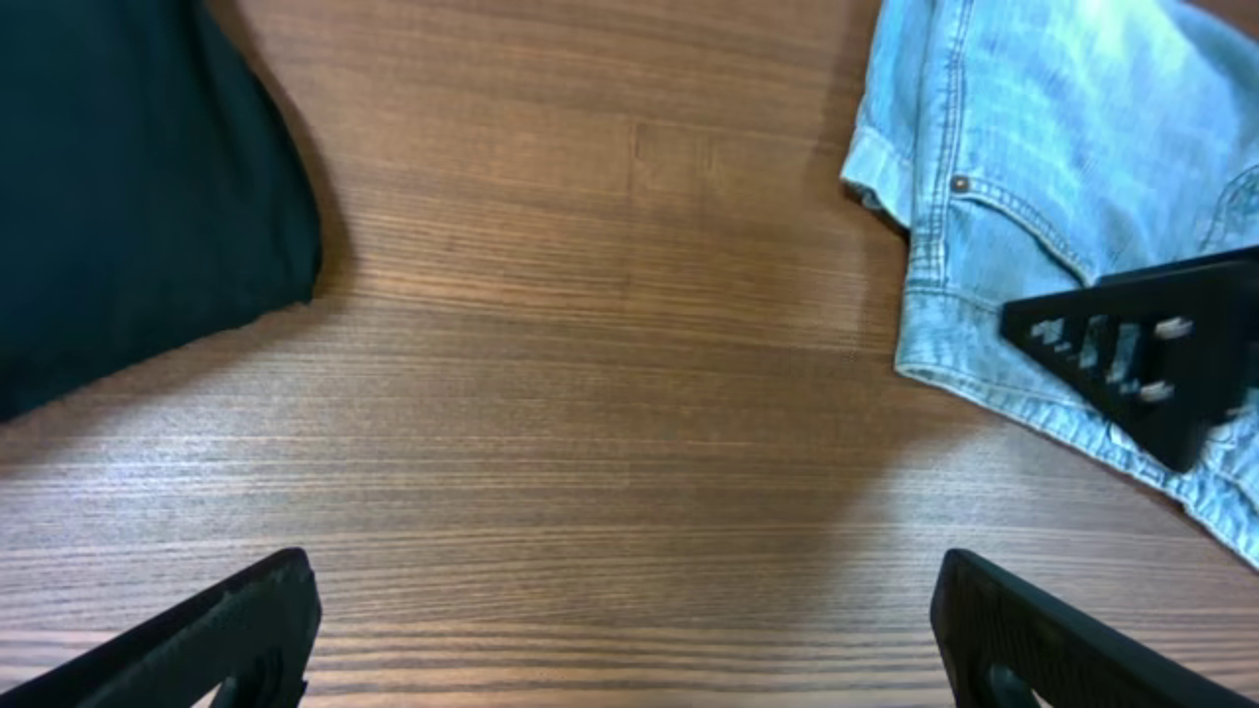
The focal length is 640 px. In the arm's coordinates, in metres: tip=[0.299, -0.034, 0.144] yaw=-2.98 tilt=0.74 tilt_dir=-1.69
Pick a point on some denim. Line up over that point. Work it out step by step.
Denim: at (1055, 148)
Where the gripper would land: (524, 542)
Gap right in the picture: about 0.273 m
Gap up in the picture: about 0.206 m
Picture right, in the arm's axes = (cos(yaw), sin(yaw)) = (cos(-2.98), sin(-2.98)) = (-0.987, -0.161)
Picture up, in the arm's axes = (-sin(yaw), cos(yaw)) = (0.161, -0.987)
Move = gap right * picture right + gap up * picture up = 0.273 * (-0.987, -0.161) + 0.206 * (0.161, -0.987) = (-0.236, -0.247) m
New position = tip + move = (0.299, -0.034) + (-0.236, -0.247) = (0.063, -0.281) m
Length of the move = sqrt((-0.236)^2 + (-0.247)^2) = 0.342 m
Lined up before moving (within 0.02 m)? 0.342 >= 0.02, so no
